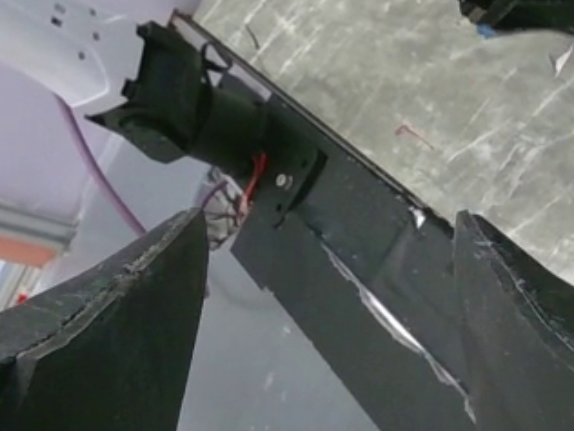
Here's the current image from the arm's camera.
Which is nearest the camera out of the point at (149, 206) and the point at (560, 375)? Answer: point at (560, 375)
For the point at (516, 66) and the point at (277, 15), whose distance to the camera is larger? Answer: point at (277, 15)
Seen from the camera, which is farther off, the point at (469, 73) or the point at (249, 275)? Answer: point at (249, 275)
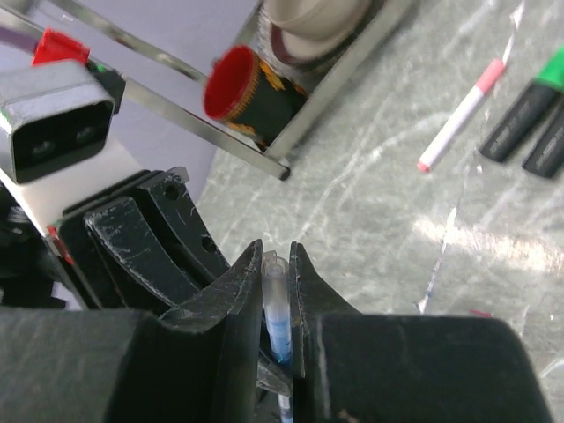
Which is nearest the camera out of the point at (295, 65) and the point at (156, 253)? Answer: point at (156, 253)
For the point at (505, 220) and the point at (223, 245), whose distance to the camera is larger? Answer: point at (223, 245)
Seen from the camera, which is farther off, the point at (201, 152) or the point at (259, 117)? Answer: point at (201, 152)
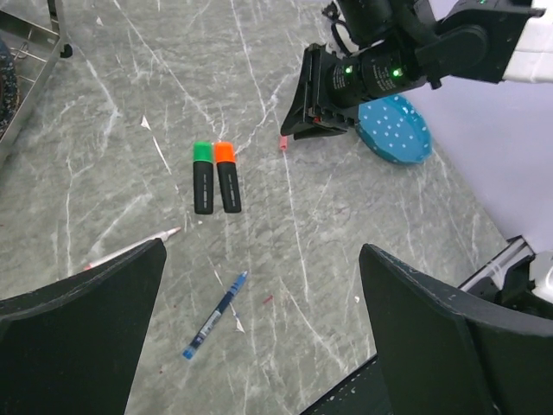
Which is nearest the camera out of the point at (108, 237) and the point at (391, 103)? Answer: point at (108, 237)
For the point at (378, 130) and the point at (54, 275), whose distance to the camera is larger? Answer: point at (378, 130)
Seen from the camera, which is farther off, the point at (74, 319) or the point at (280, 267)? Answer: point at (280, 267)
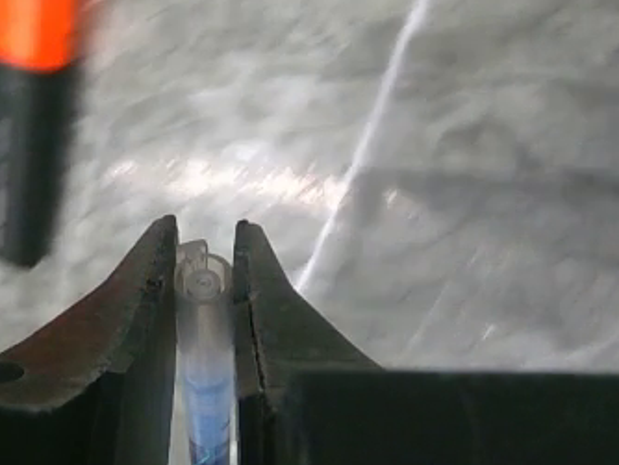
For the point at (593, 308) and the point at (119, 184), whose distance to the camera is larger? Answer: point at (119, 184)
